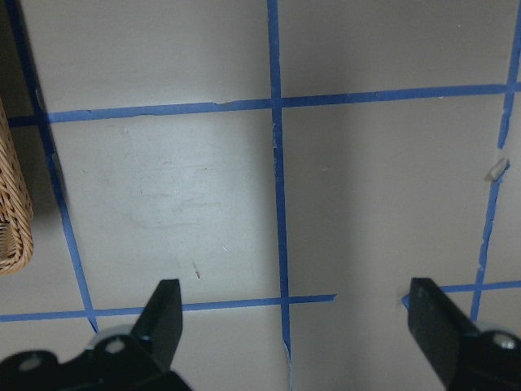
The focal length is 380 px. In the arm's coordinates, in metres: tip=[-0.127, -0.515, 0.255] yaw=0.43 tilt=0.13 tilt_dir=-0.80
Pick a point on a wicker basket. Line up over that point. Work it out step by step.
Wicker basket: pixel (15, 201)
Going straight down, the gripper lands at: (272, 152)
Error right in the image ≈ -0.233 m
Error up in the image ≈ -0.023 m
Image right, in the arm's axes = (cos(yaw), sin(yaw)) = (cos(0.43), sin(0.43)) = (0.909, 0.417)
Image up, in the arm's axes = (-sin(yaw), cos(yaw)) = (-0.417, 0.909)
Move = error right · image right + error up · image up = -0.233 · (0.909, 0.417) + (-0.023) · (-0.417, 0.909) = (-0.202, -0.118) m
Goal = tip + move = (-0.127, -0.515) + (-0.202, -0.118) = (-0.329, -0.633) m
Length of the move = √((-0.202)² + (-0.118)²) = 0.234 m
Lined up to begin with (within 0.02 m)? 0.234 ≥ 0.02, so no
